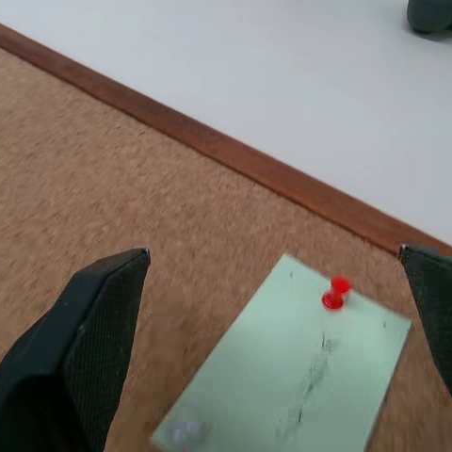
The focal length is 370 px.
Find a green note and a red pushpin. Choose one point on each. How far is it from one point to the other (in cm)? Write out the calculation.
Green note: at (296, 377), depth ≈ 11.3 cm
Red pushpin: at (333, 298), depth ≈ 12.7 cm
Gap across the image ≈ 2.6 cm
Depth gap = 12.7 - 11.3 = 1.4 cm
Straight-line distance = √(gap across the image² + depth gap²) = √(2.6² + 1.4²) = 3.0 cm
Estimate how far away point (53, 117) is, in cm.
18.9
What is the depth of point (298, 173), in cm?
17.2
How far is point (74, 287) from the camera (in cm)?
7.4
